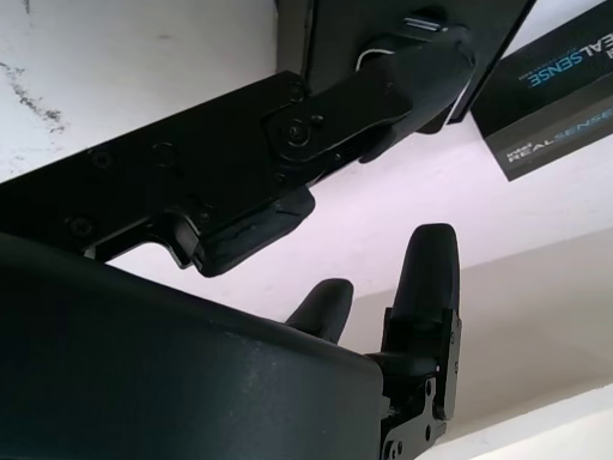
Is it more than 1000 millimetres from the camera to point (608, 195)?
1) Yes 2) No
2
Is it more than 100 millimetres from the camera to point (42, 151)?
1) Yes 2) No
1
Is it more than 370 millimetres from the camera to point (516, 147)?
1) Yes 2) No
2
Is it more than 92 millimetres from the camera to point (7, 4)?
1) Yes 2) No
1
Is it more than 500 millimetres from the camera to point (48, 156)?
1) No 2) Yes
1
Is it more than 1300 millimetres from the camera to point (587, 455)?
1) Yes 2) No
2
